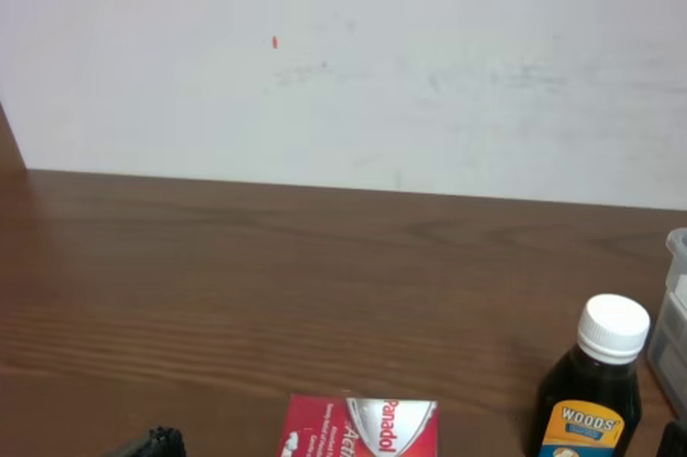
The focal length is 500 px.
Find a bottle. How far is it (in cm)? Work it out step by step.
Position in the image: (587, 405)
Edge pixels: (549, 373), (639, 403)
Apparent size = sqrt((639 - 549)^2 + (403 - 373)^2) = 95 px
Actual size: about 4.6 cm
Distance = focal length * actual size / apparent size = 500 * 4.6 / 95 = 24.2 cm
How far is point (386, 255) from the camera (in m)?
0.492
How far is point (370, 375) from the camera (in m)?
0.350
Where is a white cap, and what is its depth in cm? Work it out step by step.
Position in the image: (614, 322)
Edge pixels: (602, 362), (623, 297)
Apparent size = sqrt((623 - 602)^2 + (362 - 297)^2) = 68 px
Actual size: about 3.4 cm
Distance = focal length * actual size / apparent size = 500 * 3.4 / 68 = 25.0 cm
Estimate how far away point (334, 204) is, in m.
0.587
